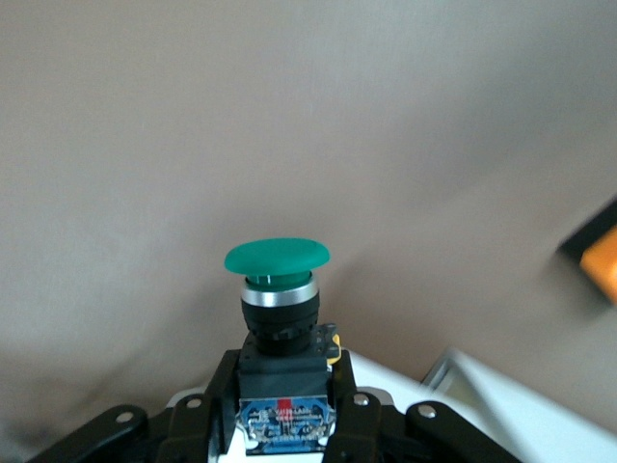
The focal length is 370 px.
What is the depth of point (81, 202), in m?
0.33
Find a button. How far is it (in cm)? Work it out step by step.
Position in the image: (278, 258)
Opposite edges: (225, 263), (324, 263)
Size in the image = 324 - 225 = 99 px
Physical size ≈ 3.7 cm
Depth = focal length * physical size / size in the image = 370 * 3.7 / 99 = 13.8 cm
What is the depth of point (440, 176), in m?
0.33
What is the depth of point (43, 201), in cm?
32.4
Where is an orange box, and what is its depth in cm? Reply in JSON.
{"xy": [600, 258], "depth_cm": 30.1}
